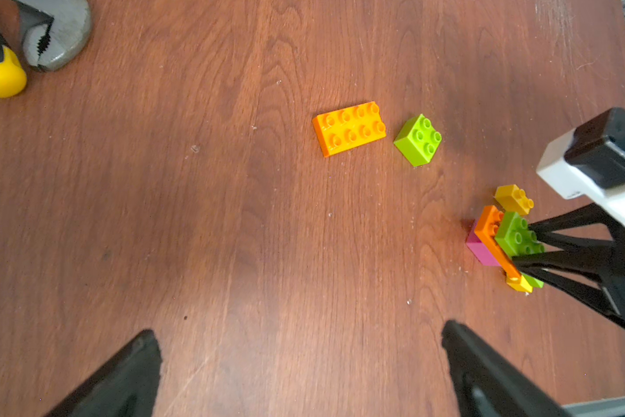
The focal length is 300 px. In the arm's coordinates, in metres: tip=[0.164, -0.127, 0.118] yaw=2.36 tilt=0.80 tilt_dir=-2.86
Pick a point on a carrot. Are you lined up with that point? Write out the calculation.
Carrot: pixel (502, 240)
Spot straight below the gripper: (227, 283)
Gap right in the image: about 0.245 m
Gap up in the image: about 0.024 m
Image right, in the arm's axes = (cos(yaw), sin(yaw)) = (cos(2.36), sin(2.36)) = (-0.710, 0.704)
Image up, in the arm's axes = (-sin(yaw), cos(yaw)) = (-0.704, -0.710)
Move = gap right * image right + gap up * image up = 0.245 * (-0.710, 0.704) + 0.024 * (-0.704, -0.710) = (-0.191, 0.155) m
Target = tip + move = (0.164, -0.127) + (-0.191, 0.155) = (-0.027, 0.028) m
Distance to move = sqrt((-0.191)^2 + 0.155^2) = 0.246 m
Lined up (within 0.02 m)? 0.246 >= 0.02, so no
